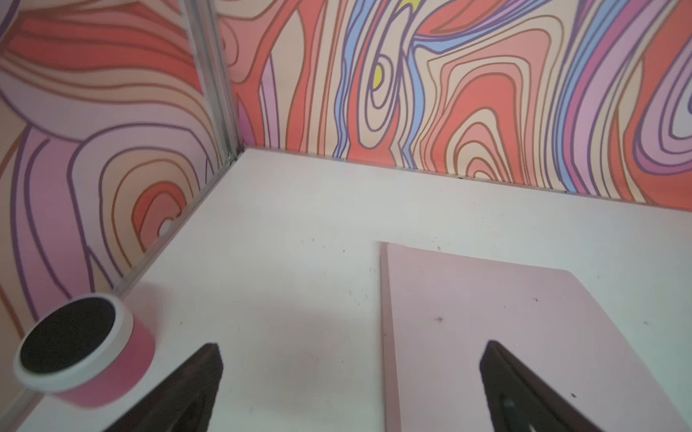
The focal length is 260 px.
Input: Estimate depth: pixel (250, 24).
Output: It's roughly 15.7 in from the lens.
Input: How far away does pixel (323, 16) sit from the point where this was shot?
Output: Pixel (323, 16) sits about 15.0 in away.
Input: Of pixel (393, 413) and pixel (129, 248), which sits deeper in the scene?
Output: Pixel (129, 248) is farther.
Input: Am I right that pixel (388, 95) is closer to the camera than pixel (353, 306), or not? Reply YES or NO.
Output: NO
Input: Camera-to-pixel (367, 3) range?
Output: Around 14.4 in.
